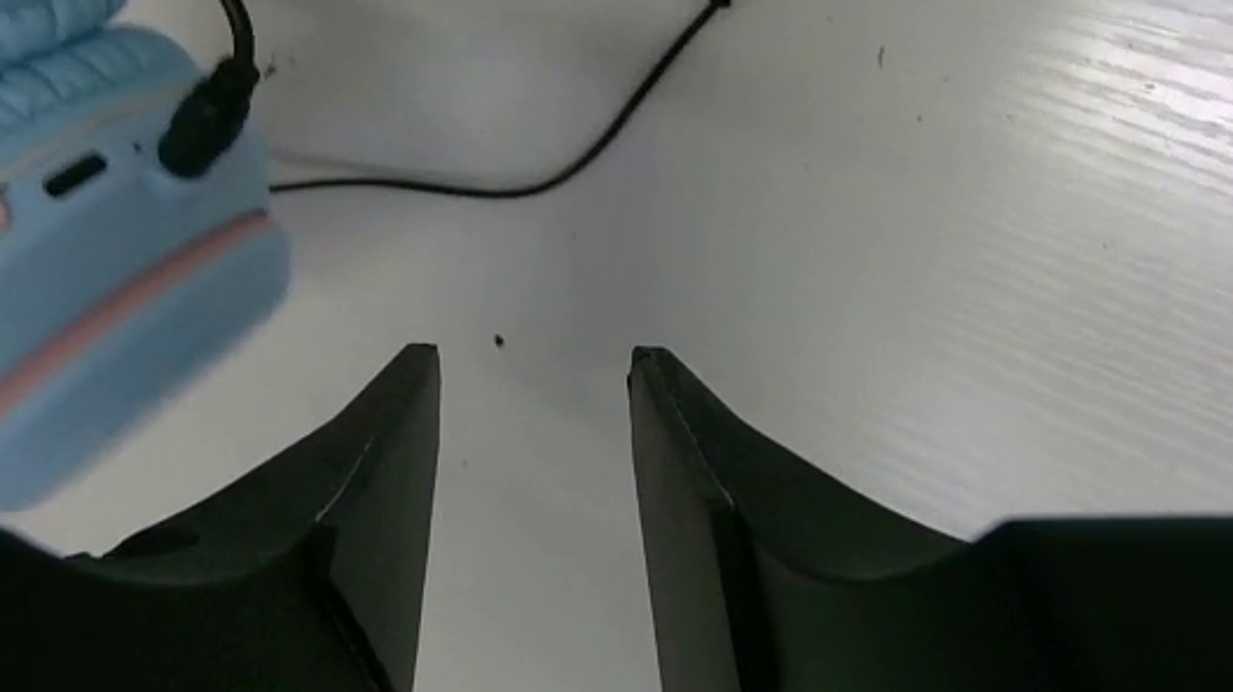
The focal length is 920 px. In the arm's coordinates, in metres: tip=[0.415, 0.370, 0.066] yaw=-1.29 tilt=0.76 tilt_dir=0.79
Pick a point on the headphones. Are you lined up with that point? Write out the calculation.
Headphones: pixel (43, 237)
Going straight down, the gripper lands at: (675, 249)
Gap right in the image ≈ -0.046 m
Gap up in the image ≈ 0.026 m
Image right, in the arm's axes = (cos(yaw), sin(yaw)) = (cos(-1.29), sin(-1.29)) = (0.277, -0.961)
Image up, in the arm's axes = (-sin(yaw), cos(yaw)) = (0.961, 0.277)
Move = gap right * image right + gap up * image up = -0.046 * (0.277, -0.961) + 0.026 * (0.961, 0.277) = (0.012, 0.051) m
New position = tip + move = (0.415, 0.370) + (0.012, 0.051) = (0.427, 0.421) m
Length of the move = sqrt(0.012^2 + 0.051^2) = 0.052 m
Lined up (within 0.02 m)? 0.052 >= 0.02, so no
